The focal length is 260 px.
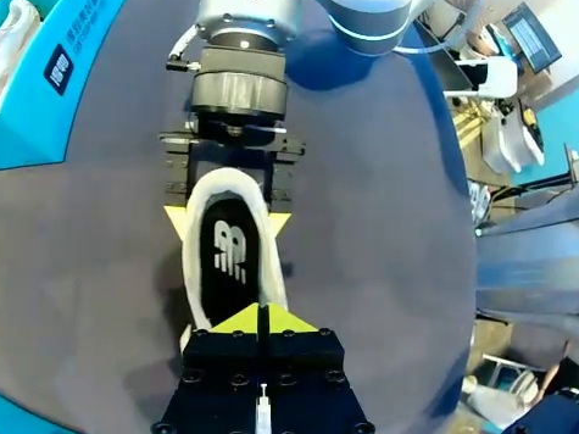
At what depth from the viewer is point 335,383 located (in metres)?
0.068

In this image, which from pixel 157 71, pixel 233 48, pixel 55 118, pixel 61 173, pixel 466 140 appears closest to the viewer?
pixel 233 48

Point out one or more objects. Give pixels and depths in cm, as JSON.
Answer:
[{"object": "black insole", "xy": [232, 261], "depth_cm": 23.9}]

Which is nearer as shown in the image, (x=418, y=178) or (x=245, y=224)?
(x=245, y=224)

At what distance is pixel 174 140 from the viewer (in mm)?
205

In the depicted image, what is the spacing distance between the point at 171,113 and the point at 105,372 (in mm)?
343

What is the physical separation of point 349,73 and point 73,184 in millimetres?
431

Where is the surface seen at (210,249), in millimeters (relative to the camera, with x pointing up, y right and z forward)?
(-31, -75, 236)

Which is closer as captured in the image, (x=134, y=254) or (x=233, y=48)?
(x=233, y=48)

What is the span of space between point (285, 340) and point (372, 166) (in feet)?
0.986

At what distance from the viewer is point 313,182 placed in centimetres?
31.4

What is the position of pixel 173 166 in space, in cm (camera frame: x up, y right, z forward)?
(4.5, -10.4, 21.3)

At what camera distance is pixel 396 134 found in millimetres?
360

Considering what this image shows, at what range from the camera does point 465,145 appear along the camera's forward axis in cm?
147.3

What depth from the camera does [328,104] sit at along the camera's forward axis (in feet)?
1.109

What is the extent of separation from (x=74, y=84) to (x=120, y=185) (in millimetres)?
175

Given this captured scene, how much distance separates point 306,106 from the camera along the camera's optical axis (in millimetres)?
329

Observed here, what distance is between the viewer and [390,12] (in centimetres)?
17.3
